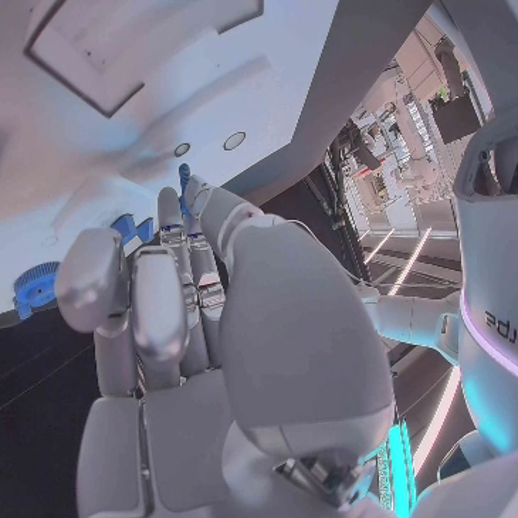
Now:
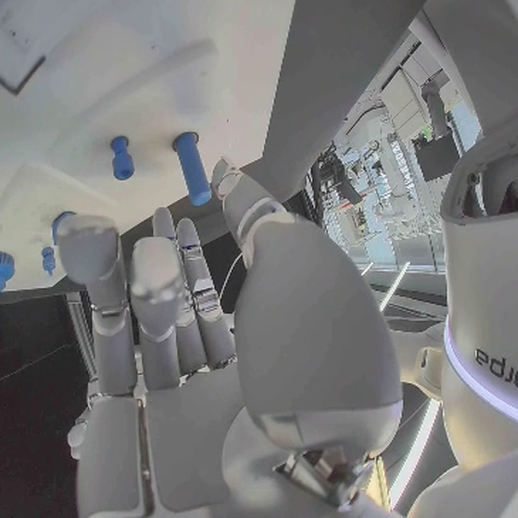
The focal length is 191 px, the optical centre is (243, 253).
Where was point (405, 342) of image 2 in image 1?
[427, 309]
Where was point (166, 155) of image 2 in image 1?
[217, 153]
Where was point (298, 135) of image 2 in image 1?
[325, 118]
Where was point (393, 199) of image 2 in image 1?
[412, 162]
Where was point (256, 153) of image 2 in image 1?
[285, 141]
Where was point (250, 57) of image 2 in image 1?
[294, 66]
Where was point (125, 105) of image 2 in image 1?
[191, 118]
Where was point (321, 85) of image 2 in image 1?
[348, 76]
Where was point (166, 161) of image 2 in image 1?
[216, 158]
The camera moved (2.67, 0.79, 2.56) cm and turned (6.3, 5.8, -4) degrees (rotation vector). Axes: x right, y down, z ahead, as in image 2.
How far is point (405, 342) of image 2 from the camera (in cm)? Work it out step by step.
Match in image 1: (427, 309)
Lens distortion: too large to triangulate
Depth by eye ≈ 31.3 cm
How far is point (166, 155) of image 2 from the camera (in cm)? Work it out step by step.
Match in image 1: (217, 153)
Lens distortion: too large to triangulate
Depth by eye ≈ 14.1 cm
